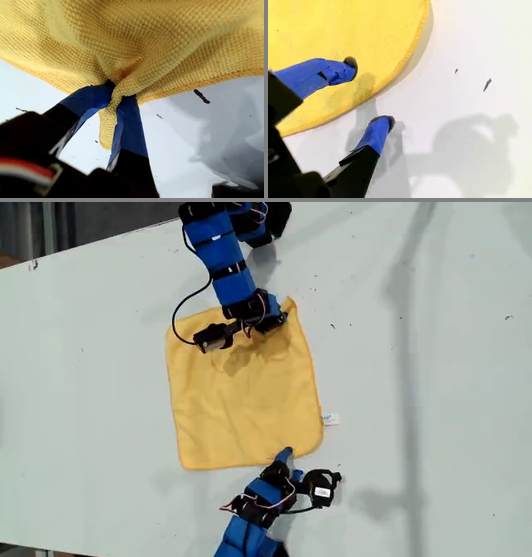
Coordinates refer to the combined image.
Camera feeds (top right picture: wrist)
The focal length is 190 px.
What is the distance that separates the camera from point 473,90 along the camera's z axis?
0.476ft

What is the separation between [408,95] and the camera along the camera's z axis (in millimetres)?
161

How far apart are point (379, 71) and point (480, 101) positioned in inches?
3.45

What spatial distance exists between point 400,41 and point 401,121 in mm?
70

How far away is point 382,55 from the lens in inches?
6.56

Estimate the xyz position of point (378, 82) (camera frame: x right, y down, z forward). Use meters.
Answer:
(-0.021, -0.014, 0.166)

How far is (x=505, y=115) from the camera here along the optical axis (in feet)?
0.45

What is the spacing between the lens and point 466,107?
0.15 m

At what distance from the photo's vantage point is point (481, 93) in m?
0.14

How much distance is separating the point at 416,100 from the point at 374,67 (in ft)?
0.16

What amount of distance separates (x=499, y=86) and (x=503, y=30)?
0.04 meters

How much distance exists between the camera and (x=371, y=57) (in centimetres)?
16.9

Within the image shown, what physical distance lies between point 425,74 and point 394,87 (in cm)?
3.0

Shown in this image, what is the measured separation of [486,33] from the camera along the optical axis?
0.475ft

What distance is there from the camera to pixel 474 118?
0.471 feet

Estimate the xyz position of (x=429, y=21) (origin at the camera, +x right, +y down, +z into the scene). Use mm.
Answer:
(24, -66, 159)

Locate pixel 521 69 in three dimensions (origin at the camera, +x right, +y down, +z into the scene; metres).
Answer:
(0.087, -0.021, 0.136)

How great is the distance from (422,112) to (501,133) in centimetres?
6.1
